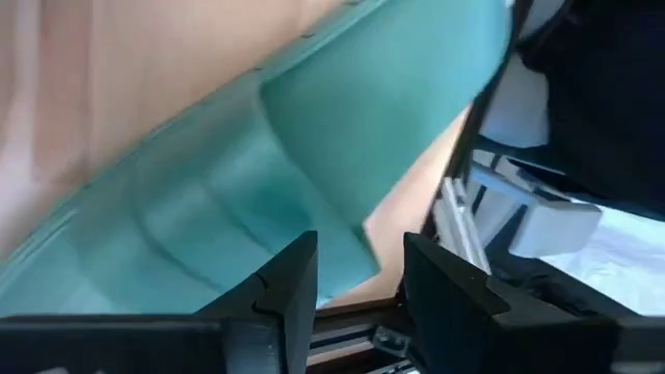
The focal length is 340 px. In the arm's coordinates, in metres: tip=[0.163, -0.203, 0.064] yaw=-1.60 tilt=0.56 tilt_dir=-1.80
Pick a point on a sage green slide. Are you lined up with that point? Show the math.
Sage green slide: at (275, 162)
Going straight down, the gripper lands at: (329, 216)
Error right in the image ≈ -0.017 m
Error up in the image ≈ 0.023 m
Image right, in the arm's axes = (cos(yaw), sin(yaw)) = (cos(-1.60), sin(-1.60)) = (-0.029, -1.000)
Image up, in the arm's axes = (-sin(yaw), cos(yaw)) = (1.000, -0.029)
Move = error right × image right + error up × image up = -0.017 × (-0.029, -1.000) + 0.023 × (1.000, -0.029) = (0.023, 0.016) m
Goal = tip + move = (0.163, -0.203) + (0.023, 0.016) = (0.186, -0.187) m
Distance to move = √(0.023² + 0.016²) = 0.028 m
Lined up (within 0.02 m)? 0.028 ≥ 0.02, so no
